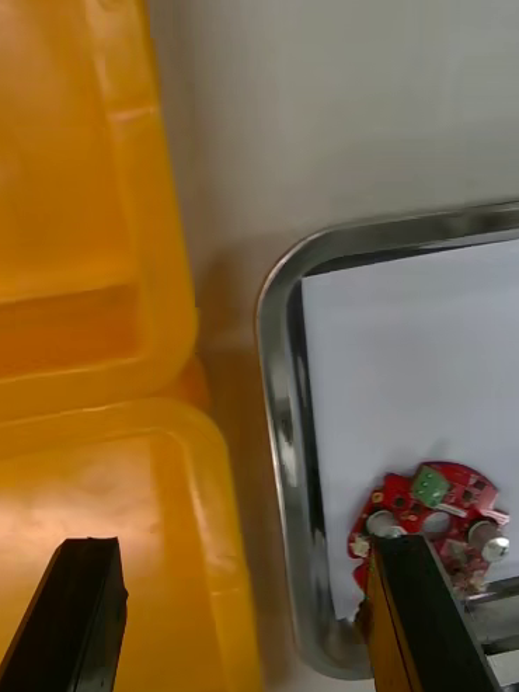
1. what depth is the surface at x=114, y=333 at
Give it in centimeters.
20.0 centimeters
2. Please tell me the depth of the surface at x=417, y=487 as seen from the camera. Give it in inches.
11.7 inches
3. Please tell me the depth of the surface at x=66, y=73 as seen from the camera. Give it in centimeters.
20.1 centimeters
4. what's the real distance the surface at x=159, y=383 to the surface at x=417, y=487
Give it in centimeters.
17.1 centimeters
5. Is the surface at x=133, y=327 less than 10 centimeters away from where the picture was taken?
no
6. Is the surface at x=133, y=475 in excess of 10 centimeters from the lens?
yes
